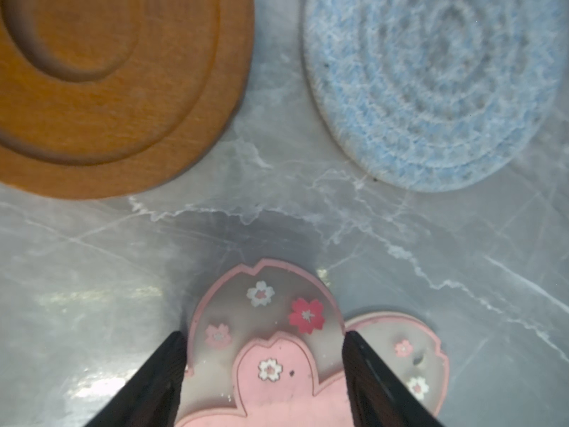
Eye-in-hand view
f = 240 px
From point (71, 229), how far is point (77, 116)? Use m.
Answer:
Straight line: 0.039 m.
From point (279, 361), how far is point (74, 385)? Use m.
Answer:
Straight line: 0.082 m.
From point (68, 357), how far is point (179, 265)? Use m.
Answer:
Straight line: 0.055 m.
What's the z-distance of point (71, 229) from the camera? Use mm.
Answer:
The camera is 82 mm from point (71, 229).
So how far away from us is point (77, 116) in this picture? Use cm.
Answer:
7.1 cm or so.
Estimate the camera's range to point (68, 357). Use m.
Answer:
It's about 0.088 m away.
